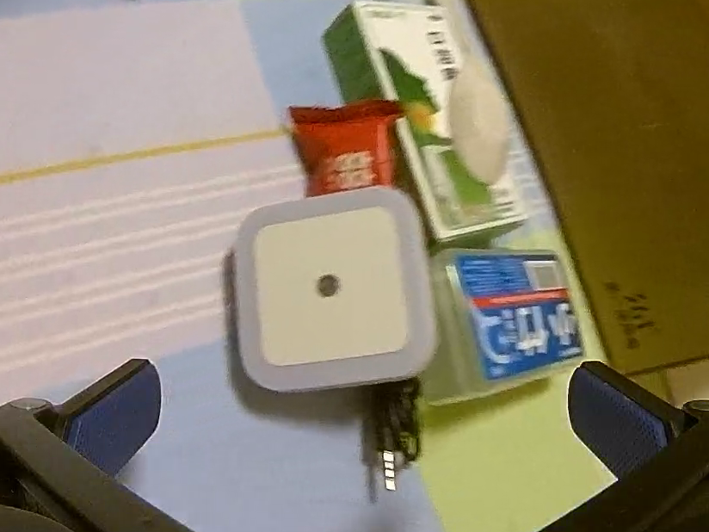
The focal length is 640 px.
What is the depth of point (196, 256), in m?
0.21
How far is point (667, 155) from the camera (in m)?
0.26
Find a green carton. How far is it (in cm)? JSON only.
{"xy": [417, 108], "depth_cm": 25.3}
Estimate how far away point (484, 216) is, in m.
0.25
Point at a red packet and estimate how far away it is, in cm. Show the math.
Position in the image: (350, 151)
Endpoints: (298, 152), (395, 142)
Apparent size = sqrt((395 - 298)^2 + (152 - 142)^2) = 98 px
True size ≈ 3.7 cm
Distance = focal length * true size / apparent size = 640 * 3.7 / 98 = 24.2 cm
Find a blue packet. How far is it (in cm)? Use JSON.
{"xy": [517, 319], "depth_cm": 23.3}
